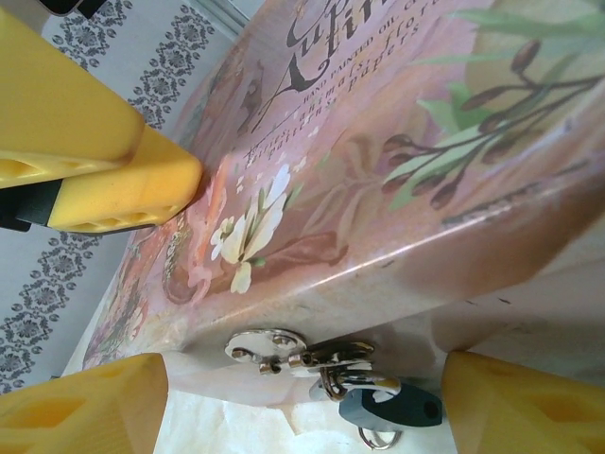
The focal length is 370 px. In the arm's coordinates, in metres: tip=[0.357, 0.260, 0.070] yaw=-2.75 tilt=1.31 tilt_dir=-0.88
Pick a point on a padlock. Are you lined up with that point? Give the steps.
Padlock: pixel (414, 407)
Where the gripper would land if it went straight down: (305, 371)
Offset right in the image ≈ 0.004 m
Offset up in the image ≈ -0.002 m
Image right, in the arm's axes = (cos(yaw), sin(yaw)) = (cos(-2.75), sin(-2.75)) = (-0.924, -0.382)
Image up, in the arm's axes = (-sin(yaw), cos(yaw)) = (0.382, -0.924)
Move = offset right × image right + offset up × image up = 0.004 × (-0.924, -0.382) + (-0.002) × (0.382, -0.924) = (-0.004, 0.000) m
New position = tip + move = (0.357, 0.260) + (-0.004, 0.000) = (0.353, 0.260) m
Distance to move = √((-0.004)² + 0.000²) = 0.004 m
Lined up (within 0.02 m)? 0.004 < 0.02, so yes
